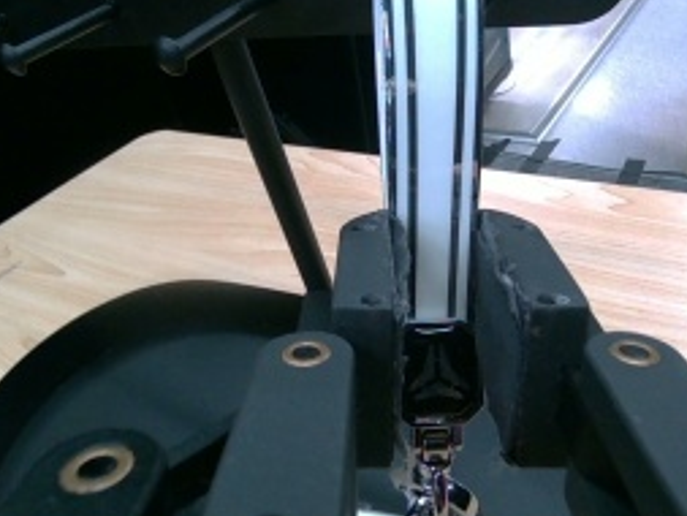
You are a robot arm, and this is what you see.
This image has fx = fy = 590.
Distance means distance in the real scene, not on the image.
Can you measure the spot at (253,275) to the spot at (109,444)? Round it. -> 32 cm
For the log: distance between the spot at (593,39) and the white strap @ (430,109)? Round it. -> 252 cm
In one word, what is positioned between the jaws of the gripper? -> Strap
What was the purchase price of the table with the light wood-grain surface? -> Cannot be determined from the photo.
Depth to the white strap @ (430,109), please. Round it. -> 9 cm
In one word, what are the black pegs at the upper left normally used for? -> Hanging
